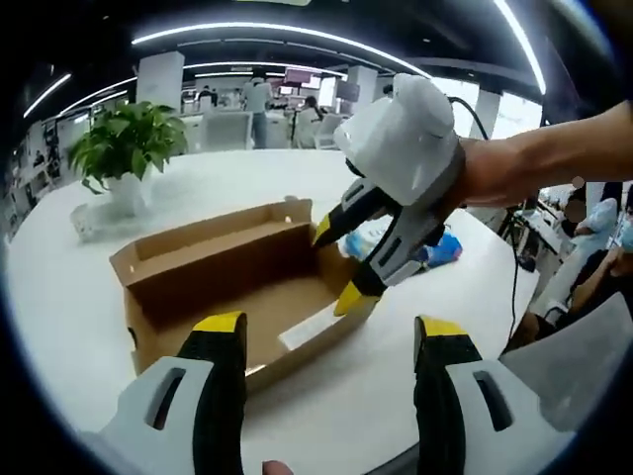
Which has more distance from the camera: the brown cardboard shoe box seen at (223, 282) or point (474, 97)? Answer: Point (474, 97).
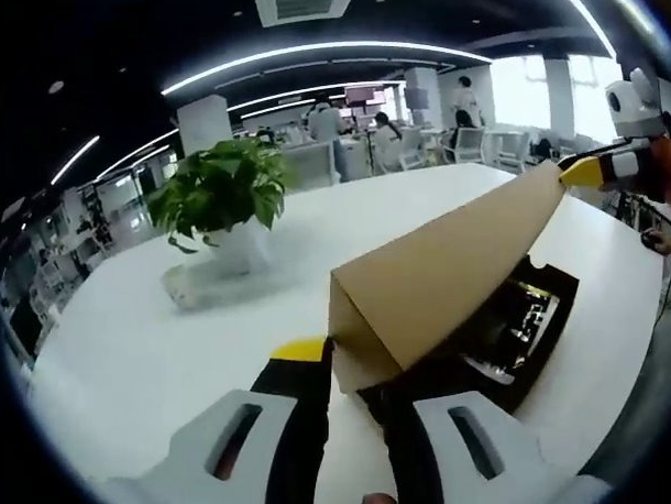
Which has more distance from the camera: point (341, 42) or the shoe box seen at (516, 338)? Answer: Point (341, 42).
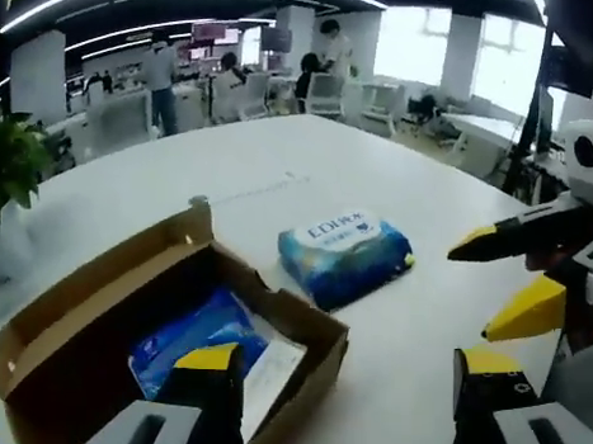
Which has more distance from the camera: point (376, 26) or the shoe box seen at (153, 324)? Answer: Point (376, 26).
